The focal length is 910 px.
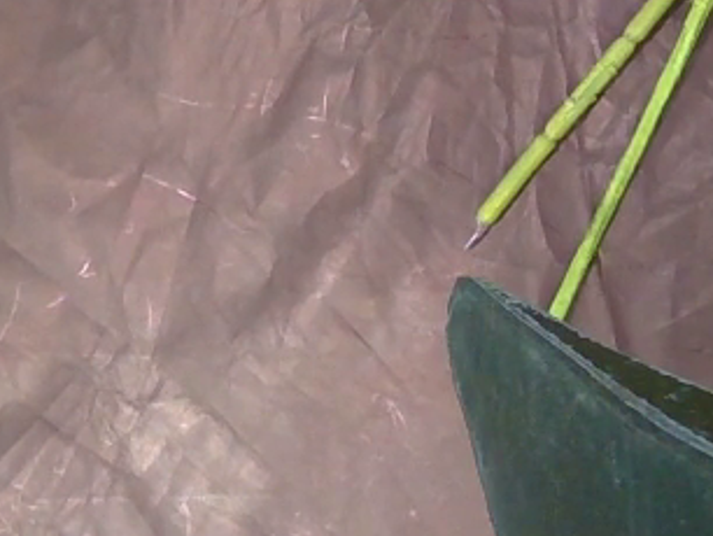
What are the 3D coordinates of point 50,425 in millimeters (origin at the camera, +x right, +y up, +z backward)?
(-112, -58, -326)

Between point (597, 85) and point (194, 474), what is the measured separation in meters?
0.179

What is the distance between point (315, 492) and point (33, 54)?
18.9 cm

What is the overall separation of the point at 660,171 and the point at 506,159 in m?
0.041

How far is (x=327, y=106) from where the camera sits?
29.5cm

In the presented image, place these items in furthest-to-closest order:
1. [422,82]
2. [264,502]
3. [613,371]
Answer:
1. [264,502]
2. [422,82]
3. [613,371]

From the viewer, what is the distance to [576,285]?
271 mm

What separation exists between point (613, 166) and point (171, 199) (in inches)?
5.65

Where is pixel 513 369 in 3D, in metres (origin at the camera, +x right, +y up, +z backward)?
(0.020, -0.013, -0.127)

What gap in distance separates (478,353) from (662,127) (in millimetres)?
148

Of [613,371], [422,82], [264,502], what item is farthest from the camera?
[264,502]

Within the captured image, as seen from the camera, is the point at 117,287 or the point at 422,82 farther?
the point at 117,287

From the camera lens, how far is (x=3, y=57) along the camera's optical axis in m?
0.332

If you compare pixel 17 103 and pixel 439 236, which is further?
pixel 17 103

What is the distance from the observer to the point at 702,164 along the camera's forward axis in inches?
10.29

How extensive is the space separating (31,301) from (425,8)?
0.177m

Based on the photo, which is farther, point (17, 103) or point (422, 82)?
point (17, 103)

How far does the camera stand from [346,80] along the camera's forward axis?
292mm

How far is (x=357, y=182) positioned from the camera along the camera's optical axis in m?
0.294

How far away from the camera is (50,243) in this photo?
0.329 metres

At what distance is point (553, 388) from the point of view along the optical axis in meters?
0.113

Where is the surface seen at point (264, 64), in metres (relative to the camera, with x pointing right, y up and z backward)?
(-0.031, 0.068, -0.301)

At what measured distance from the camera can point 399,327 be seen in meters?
0.292
